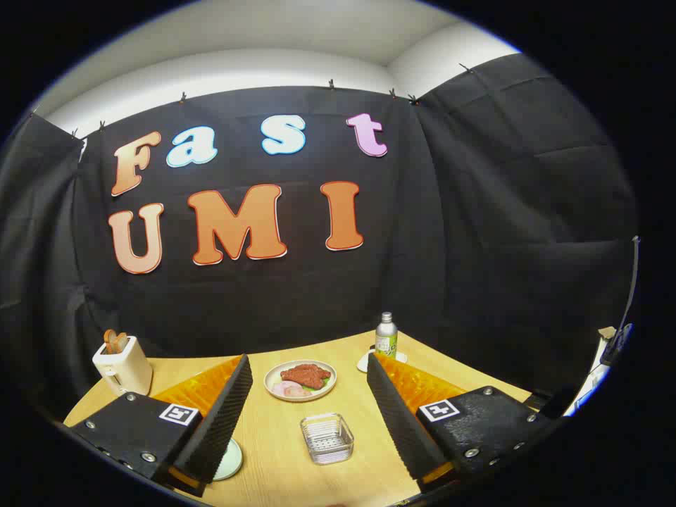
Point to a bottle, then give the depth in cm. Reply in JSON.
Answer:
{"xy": [386, 335], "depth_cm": 53.5}

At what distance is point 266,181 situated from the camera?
30.00 inches

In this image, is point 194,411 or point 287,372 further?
point 287,372

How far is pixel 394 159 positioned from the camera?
36.41 inches

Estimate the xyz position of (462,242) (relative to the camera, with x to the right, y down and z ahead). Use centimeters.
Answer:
(53.4, -5.8, 88.6)

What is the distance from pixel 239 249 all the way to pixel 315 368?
20.02 inches

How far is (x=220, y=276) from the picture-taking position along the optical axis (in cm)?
72.9

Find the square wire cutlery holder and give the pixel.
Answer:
(327, 438)

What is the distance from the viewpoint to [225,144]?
70.3 centimetres

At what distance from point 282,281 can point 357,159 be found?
2.052 ft

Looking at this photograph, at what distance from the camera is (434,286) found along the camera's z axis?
953 millimetres

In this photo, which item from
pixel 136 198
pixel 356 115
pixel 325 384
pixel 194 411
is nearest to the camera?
pixel 194 411

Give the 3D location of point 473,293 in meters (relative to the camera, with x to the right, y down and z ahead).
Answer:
(0.580, 0.182, 0.843)

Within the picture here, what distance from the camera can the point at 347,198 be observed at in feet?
2.83

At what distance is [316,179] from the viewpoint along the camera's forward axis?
32.28 inches

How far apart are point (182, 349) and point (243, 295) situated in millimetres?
388

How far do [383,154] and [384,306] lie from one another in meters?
0.74

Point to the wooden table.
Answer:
(274, 478)

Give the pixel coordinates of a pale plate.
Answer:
(230, 461)

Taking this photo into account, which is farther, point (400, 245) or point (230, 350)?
point (400, 245)

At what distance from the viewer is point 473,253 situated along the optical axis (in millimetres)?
841

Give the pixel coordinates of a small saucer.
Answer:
(363,362)
